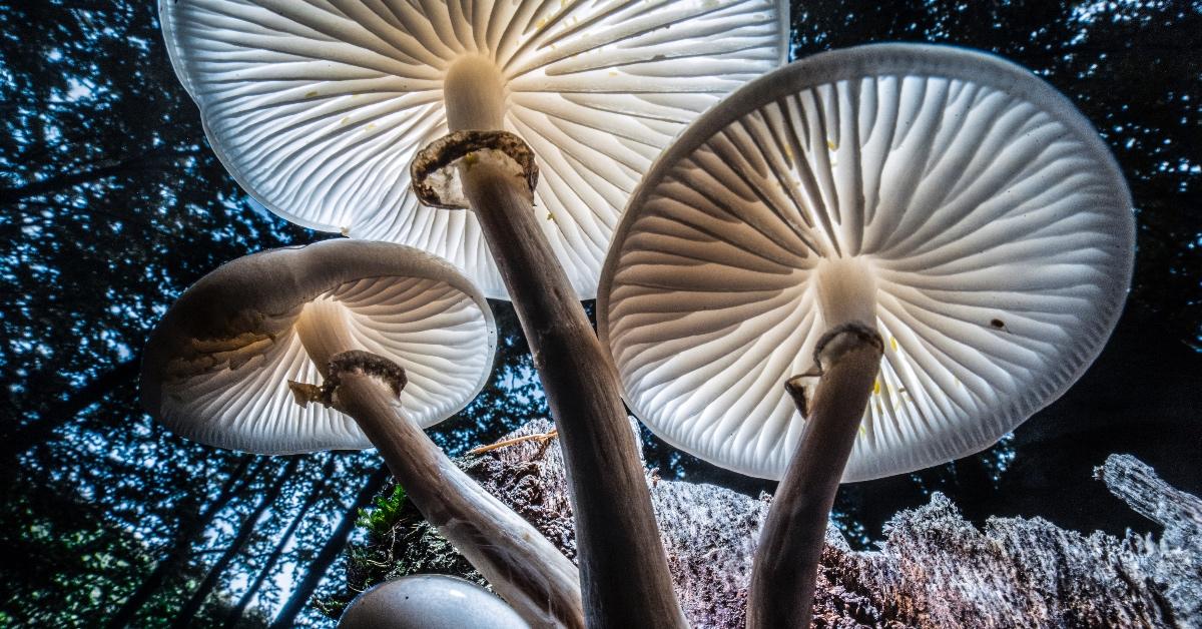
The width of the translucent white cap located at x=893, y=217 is 0.058 m.
